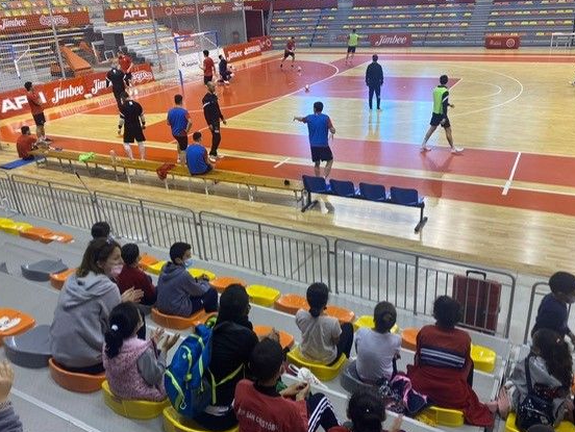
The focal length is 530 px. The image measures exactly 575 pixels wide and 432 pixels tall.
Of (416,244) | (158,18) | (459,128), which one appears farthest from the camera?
(158,18)

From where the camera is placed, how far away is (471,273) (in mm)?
5814

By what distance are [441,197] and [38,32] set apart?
21.3m

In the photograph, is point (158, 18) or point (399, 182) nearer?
point (399, 182)

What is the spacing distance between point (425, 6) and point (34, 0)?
20946mm

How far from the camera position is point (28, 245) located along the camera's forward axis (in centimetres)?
772

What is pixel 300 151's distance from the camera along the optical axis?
13.2 metres

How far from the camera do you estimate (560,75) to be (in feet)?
64.0

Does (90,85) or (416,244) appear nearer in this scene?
(416,244)

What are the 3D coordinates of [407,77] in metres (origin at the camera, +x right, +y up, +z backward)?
(4.78, 5.50, -20.91)

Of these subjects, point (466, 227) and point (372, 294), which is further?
point (466, 227)

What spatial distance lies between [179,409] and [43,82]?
71.2 ft

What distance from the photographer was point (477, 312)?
5562 mm

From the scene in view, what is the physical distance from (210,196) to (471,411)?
788 centimetres

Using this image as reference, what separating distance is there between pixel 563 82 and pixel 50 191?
55.9 ft

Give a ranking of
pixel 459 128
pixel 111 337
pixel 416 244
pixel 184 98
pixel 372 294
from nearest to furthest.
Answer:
pixel 111 337 → pixel 372 294 → pixel 416 244 → pixel 459 128 → pixel 184 98

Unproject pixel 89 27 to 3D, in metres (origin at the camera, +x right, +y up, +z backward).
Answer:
(-9.76, 9.29, -26.51)

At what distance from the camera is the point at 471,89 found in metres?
18.3

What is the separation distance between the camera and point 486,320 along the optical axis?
18.1ft

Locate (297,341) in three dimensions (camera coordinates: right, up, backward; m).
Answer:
(0.10, -1.21, -5.09)

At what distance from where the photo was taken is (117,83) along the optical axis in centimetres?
1492

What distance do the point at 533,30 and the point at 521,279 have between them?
80.7ft

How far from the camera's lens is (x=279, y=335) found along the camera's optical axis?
4.41 meters
